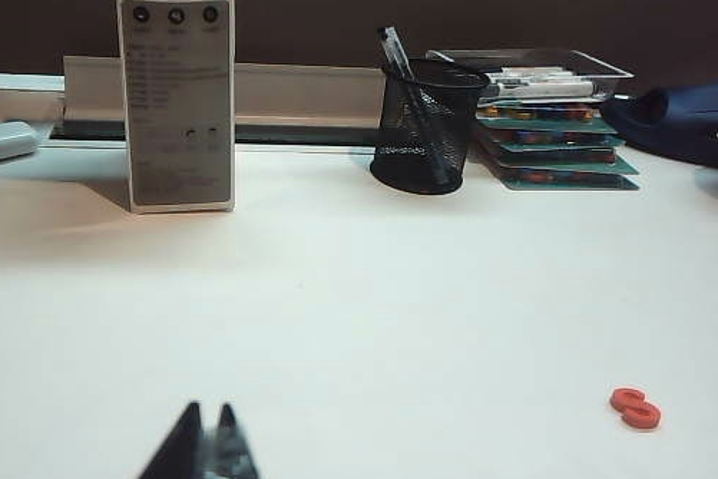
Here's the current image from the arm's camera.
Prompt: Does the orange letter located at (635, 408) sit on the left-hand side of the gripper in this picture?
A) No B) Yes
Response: A

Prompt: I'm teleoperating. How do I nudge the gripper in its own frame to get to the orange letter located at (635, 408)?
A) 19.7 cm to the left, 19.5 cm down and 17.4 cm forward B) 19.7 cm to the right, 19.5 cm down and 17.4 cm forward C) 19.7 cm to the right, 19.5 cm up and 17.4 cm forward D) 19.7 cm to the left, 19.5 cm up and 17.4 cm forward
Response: B

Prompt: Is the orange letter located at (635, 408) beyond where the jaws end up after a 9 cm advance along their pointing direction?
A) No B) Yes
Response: B

